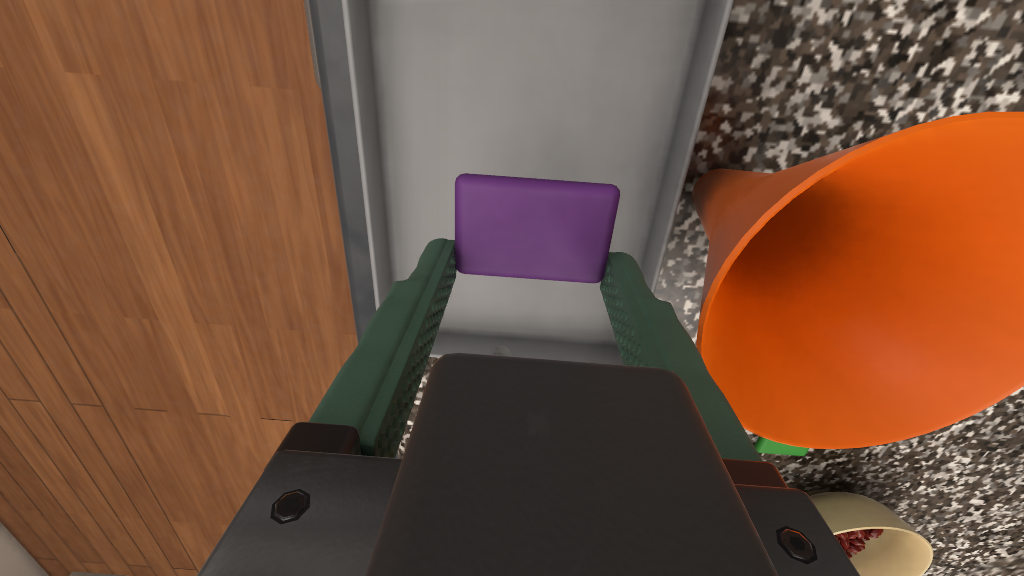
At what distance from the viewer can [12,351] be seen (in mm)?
1562

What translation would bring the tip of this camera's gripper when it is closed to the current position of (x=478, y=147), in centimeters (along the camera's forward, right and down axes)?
(5.4, -2.5, -6.6)

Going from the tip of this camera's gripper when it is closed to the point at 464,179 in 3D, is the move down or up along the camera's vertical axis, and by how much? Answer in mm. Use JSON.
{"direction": "up", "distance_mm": 28}

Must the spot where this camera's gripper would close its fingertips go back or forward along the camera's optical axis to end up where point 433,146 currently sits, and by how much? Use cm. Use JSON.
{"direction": "forward", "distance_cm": 5.4}

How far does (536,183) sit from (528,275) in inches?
1.42

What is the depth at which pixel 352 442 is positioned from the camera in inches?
2.91

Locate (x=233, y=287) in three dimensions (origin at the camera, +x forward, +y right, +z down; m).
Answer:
(1.387, -0.941, -0.002)

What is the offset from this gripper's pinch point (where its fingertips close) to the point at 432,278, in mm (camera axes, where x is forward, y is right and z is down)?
(-34, -33, 7)

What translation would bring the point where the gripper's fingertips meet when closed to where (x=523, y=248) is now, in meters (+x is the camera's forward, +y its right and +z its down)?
(-0.013, -0.003, -0.005)

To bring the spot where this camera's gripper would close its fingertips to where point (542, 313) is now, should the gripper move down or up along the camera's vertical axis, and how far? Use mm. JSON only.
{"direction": "down", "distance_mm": 27}

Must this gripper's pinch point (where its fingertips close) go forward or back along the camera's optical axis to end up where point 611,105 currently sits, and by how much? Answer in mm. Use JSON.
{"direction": "forward", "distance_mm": 41}

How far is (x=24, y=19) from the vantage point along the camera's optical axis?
102.7 centimetres

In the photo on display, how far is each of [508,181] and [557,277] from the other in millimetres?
42

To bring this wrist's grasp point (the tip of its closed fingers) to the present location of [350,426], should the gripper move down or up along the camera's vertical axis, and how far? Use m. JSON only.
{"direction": "down", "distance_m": 0.035}

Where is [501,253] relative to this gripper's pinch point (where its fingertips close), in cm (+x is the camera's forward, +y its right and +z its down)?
(-1.1, -1.1, -0.3)

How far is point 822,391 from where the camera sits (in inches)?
6.10

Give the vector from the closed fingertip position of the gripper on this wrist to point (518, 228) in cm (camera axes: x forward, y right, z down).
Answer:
(-1.6, -0.5, -1.2)

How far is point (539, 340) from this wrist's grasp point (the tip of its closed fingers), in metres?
0.119

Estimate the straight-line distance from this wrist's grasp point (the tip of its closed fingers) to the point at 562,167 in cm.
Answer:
8.3

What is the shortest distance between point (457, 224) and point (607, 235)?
56mm
